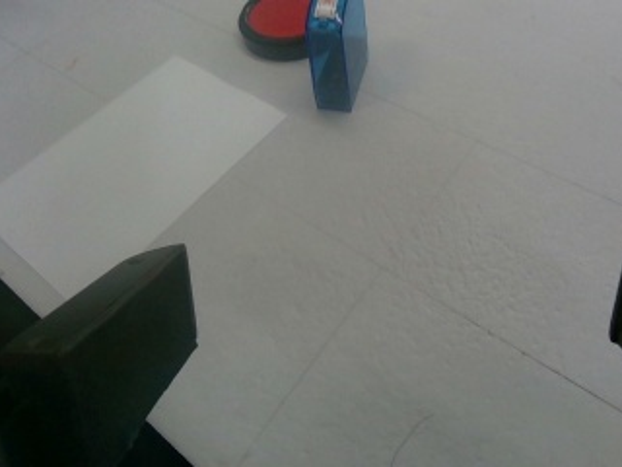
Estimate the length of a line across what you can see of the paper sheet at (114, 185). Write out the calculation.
Real size ≈ 15.0 cm
Edges: (19, 255), (244, 91)
Apparent size = √((244 - 19)² + (255 - 91)²) = 278 px
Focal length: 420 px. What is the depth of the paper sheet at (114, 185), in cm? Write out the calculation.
Depth = focal length × real size / apparent size = 420 × 15.0 / 278 = 22.7 cm
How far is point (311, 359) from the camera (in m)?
0.176
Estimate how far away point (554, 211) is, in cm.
20.4
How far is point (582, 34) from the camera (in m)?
0.270
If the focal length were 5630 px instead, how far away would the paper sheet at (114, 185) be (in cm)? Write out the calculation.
Depth = focal length × real size / apparent size = 5630 × 15.0 / 278 = 303.8 cm
